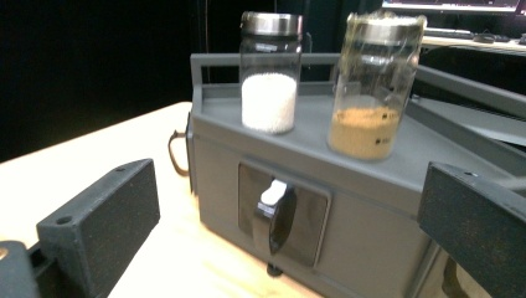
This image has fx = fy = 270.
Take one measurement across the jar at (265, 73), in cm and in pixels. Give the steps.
Real size ≈ 5.1 cm
Opposite edges: (240, 73), (299, 73)
Size in the image = 299 − 240 = 59 px
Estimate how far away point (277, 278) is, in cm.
21.5
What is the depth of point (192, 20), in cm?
128.1
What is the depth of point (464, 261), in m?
0.073
